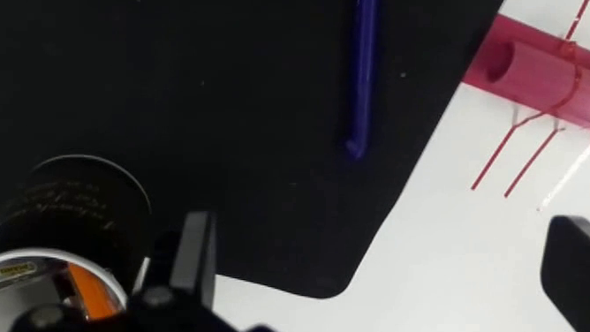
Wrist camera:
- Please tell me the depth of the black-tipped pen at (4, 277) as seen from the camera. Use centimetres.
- Roughly 29.6 cm.
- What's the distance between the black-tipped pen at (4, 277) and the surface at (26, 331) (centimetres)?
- Somewhere around 22.1 cm.
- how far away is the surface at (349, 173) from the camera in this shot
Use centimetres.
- It's about 39.2 cm away.
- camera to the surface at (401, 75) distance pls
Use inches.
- Maybe 14.3 in.
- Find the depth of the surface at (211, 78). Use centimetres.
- That's 35.1 cm.
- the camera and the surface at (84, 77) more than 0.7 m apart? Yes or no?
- No
